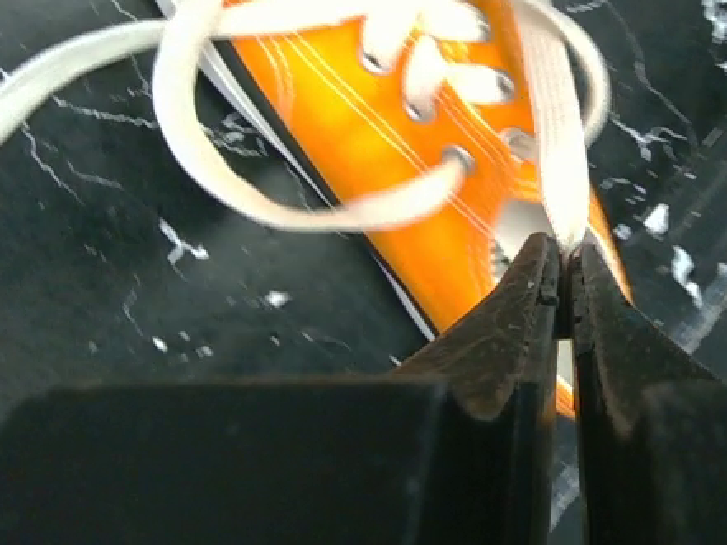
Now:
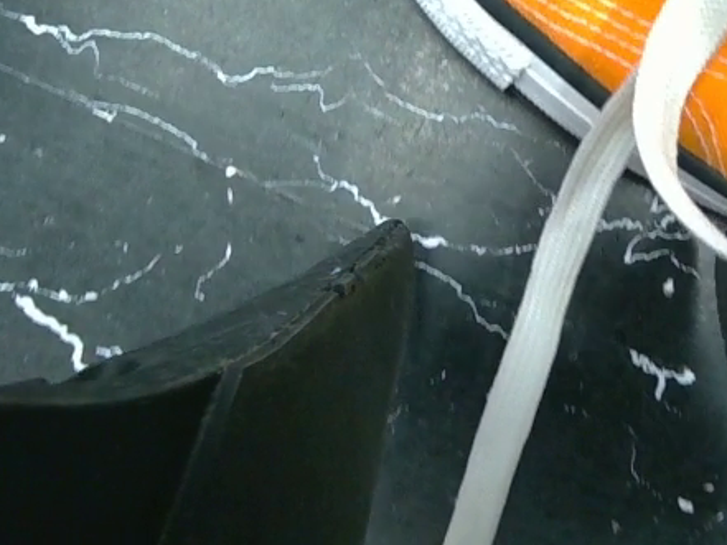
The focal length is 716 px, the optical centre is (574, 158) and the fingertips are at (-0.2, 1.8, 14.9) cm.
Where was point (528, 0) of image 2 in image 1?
out of view
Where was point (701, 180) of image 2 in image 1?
[268, 123]
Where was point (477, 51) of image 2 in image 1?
out of view
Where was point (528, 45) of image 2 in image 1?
out of view
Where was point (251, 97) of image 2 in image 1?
out of view
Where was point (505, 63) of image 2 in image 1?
out of view
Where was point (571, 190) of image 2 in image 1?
[157, 84]
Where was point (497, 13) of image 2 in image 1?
out of view
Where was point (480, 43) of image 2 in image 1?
out of view
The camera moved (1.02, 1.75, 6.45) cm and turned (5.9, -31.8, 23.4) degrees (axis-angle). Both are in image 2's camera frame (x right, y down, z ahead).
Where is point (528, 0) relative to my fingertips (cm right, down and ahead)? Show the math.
Same point in image 1: out of view, so can't triangulate
Depth ~ 13.1 cm
Right of the camera = (x - centre x) * depth / focal length = (528 - 574) * 13.1 / 716 = -0.8 cm
Down from the camera = (y - centre y) * depth / focal length = (0 - 158) * 13.1 / 716 = -2.9 cm
Offset = (right, down, depth) - fingertips = (-0.8, -2.9, 13.1) - (-0.2, 1.8, 14.9) = (-0.6, -4.7, -1.8) cm
Between the fingers? no
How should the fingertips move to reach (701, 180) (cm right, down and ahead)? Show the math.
Same point in image 1: (268, 123)
Lens distortion: small
Corrected for the turn = (268, 123) rotated by (-5.9, 31.8, -23.4) degrees = (698, 234)
Shift in y = 234 - 180 = 54 px
Pixels from centre = 234 - 158 = 76 px
Depth = (focal length * move down - pixels from centre * move ahead) / shift = (716 * 1.75 - 76 * 6.45) / 54 = (1253 - 490.2) / 54 = 762.8 / 54 = 14.1 cm
Right of the camera = (x - centre x) * depth / focal length = (701 - 574) * 14.1 / 716 = 2.5 cm
Down from the camera = (y - centre y) * depth / focal length = (180 - 158) * 14.1 / 716 = 0.4 cm
Offset = (right, down, depth) - fingertips = (2.5, 0.4, 14.1) - (-0.2, 1.8, 14.9) = (2.7, -1.4, -0.8) cm
Between the fingers? maybe
